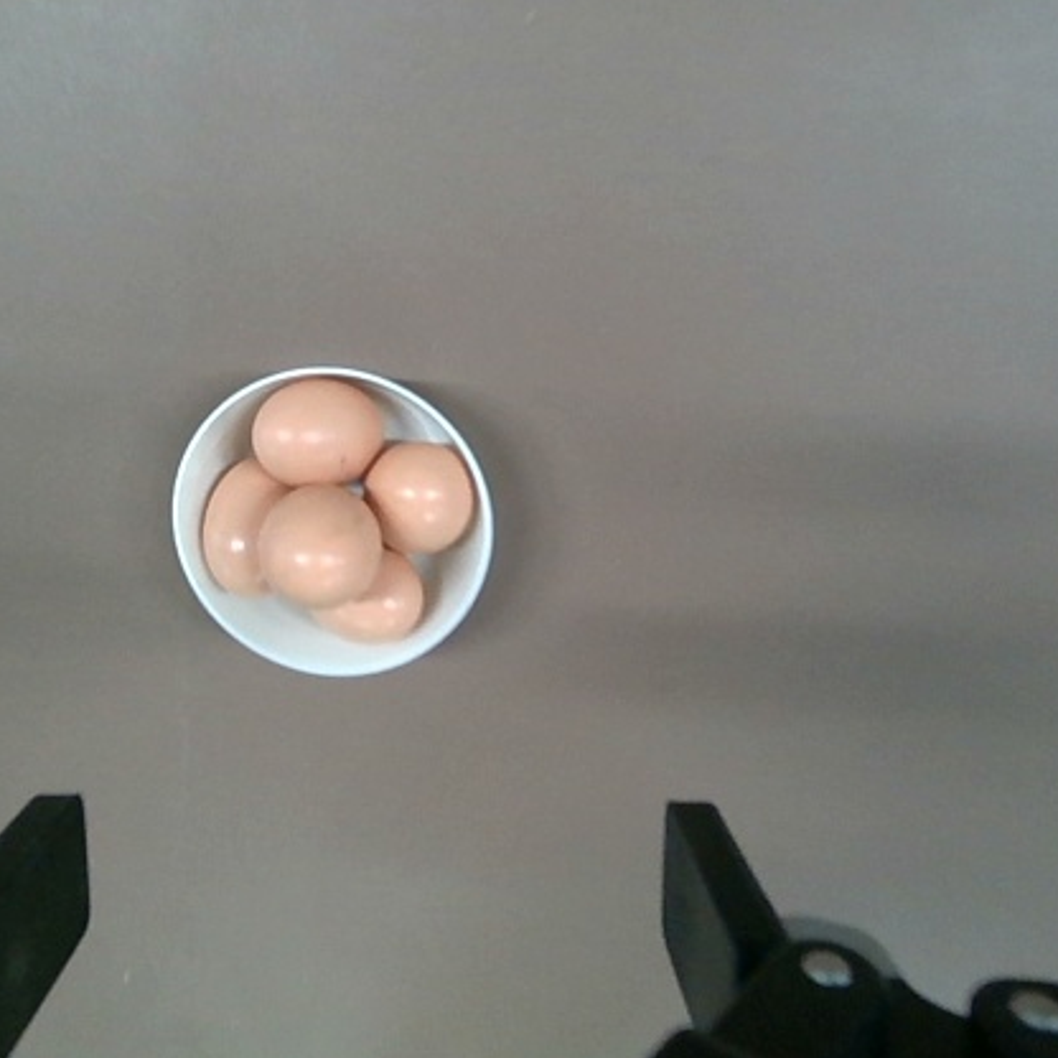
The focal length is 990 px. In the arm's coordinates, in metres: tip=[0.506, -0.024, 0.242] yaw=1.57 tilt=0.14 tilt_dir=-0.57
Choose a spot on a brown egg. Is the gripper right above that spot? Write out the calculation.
Brown egg: at (316, 433)
Going straight down, the gripper lands at: (453, 504)
Offset right in the image ≈ -0.048 m
Offset up in the image ≈ 0.027 m
Image right, in the arm's axes = (cos(yaw), sin(yaw)) = (cos(1.57), sin(1.57)) = (0.001, 1.000)
Image up, in the arm's axes = (-sin(yaw), cos(yaw)) = (-1.000, 0.001)
Move = offset right × image right + offset up × image up = -0.048 × (0.001, 1.000) + 0.027 × (-1.000, 0.001) = (-0.027, -0.048) m
New position = tip + move = (0.506, -0.024) + (-0.027, -0.048) = (0.479, -0.072) m
Distance to move = √((-0.027)² + (-0.048)²) = 0.055 m
Lined up (within 0.02 m)? 0.055 ≥ 0.02, so no
